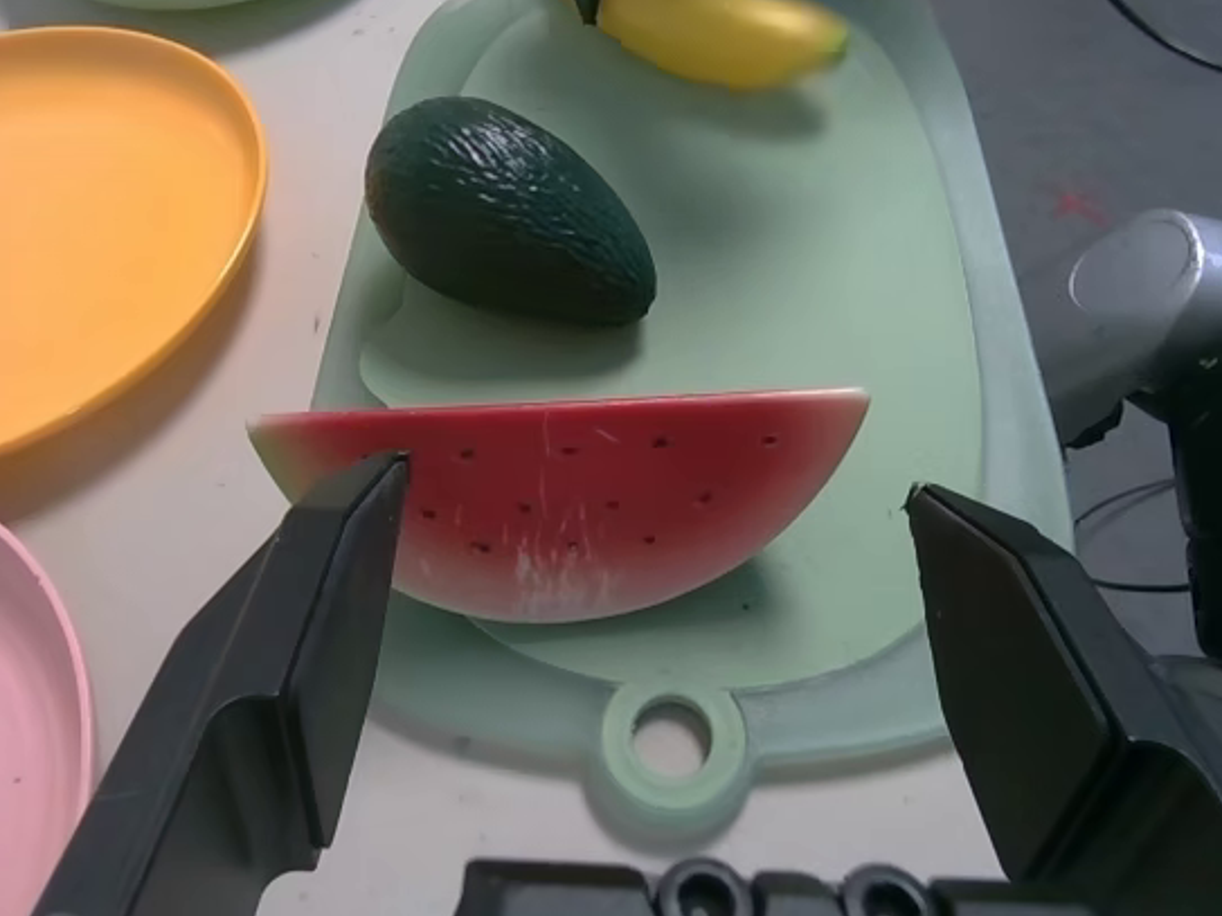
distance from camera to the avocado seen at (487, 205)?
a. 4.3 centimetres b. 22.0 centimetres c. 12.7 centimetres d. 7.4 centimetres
b
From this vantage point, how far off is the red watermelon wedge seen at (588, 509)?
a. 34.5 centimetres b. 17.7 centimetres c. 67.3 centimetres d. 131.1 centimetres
b
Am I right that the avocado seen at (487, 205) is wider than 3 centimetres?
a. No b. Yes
b
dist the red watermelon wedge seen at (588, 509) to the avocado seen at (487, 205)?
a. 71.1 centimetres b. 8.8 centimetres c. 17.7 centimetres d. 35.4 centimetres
b
